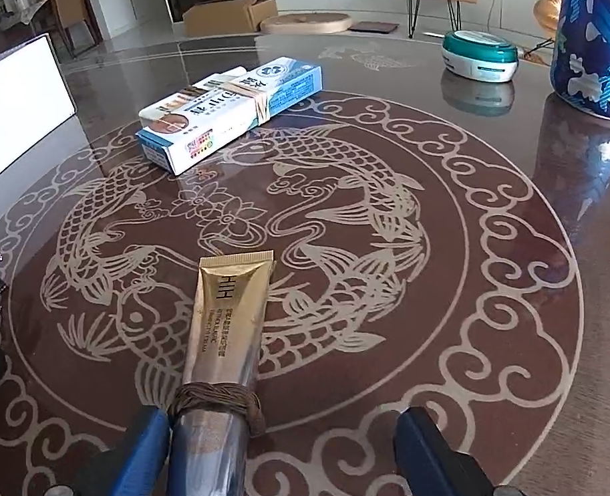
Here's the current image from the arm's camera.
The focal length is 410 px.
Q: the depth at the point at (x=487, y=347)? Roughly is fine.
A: Around 14 cm
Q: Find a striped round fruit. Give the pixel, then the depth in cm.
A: No striped round fruit in this image
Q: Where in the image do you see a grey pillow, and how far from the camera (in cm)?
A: Not found
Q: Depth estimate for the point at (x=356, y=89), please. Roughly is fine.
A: Around 32 cm
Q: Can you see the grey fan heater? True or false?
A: False
